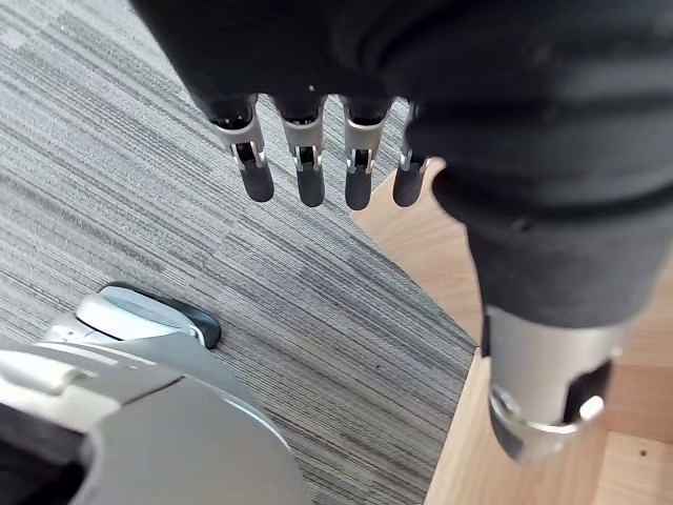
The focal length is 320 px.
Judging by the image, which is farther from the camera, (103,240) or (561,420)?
(103,240)

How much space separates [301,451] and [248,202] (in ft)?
1.546

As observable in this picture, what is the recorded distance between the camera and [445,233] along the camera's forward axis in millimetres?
498

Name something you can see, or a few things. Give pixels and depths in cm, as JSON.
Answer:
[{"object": "grey carpet", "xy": [115, 157], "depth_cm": 56.4}]

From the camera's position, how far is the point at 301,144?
0.458 feet

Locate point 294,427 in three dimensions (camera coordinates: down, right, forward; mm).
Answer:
(296, -93, 575)

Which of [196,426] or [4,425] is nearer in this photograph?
[4,425]

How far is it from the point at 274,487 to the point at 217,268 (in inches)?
20.75

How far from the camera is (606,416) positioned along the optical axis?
652mm

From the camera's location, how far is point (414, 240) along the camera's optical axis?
21.93 inches

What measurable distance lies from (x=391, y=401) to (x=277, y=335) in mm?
270

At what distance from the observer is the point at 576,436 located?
70.9 centimetres

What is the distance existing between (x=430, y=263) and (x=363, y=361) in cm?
23.9

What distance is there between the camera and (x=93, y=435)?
0.228 ft

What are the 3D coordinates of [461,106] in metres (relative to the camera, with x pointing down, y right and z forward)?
(-0.023, 0.017, 0.049)

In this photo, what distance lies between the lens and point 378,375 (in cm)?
65.0

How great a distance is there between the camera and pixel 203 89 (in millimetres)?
67

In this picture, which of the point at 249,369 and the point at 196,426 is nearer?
the point at 196,426
